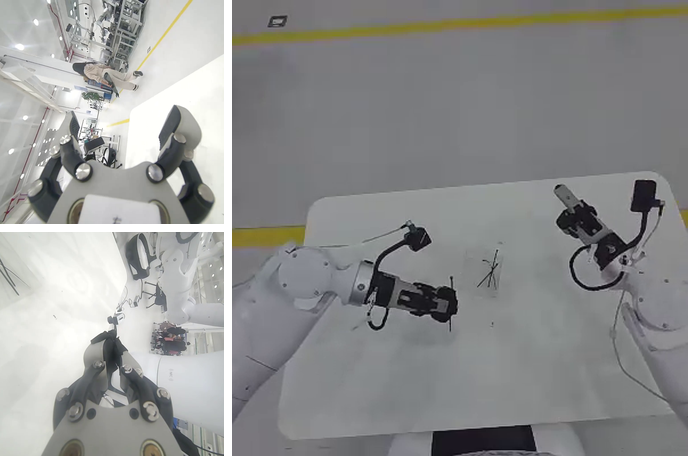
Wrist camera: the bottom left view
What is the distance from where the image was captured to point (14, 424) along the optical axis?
0.210 metres

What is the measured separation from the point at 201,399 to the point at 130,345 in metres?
2.071

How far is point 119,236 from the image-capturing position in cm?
169.1

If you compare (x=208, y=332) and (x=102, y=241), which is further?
(x=208, y=332)

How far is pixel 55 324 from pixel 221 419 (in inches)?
19.12

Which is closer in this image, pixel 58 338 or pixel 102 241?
pixel 58 338

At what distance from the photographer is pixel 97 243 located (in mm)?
390

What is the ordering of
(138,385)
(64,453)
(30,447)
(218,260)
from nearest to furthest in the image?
(64,453) → (138,385) → (30,447) → (218,260)

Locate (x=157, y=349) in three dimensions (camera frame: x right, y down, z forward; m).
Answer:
(1.818, 0.229, 3.844)

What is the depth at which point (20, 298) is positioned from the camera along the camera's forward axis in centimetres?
21.2

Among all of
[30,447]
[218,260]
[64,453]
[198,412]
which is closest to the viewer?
[64,453]

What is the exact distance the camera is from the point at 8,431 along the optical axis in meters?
0.204

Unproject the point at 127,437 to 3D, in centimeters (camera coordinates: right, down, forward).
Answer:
(0.8, 4.7, 5.0)

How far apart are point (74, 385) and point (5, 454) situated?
0.912 ft

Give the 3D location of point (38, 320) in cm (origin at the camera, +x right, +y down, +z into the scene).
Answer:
(-17.0, -5.4, 23.9)

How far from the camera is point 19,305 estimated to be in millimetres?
211

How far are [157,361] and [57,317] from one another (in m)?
0.356

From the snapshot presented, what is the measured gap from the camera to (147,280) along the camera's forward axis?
297.5cm

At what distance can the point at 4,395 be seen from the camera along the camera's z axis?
198mm

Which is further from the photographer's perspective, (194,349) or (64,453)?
(194,349)

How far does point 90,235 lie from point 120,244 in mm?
1970

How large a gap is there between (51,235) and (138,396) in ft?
1.320

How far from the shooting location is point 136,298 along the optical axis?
7.686 feet
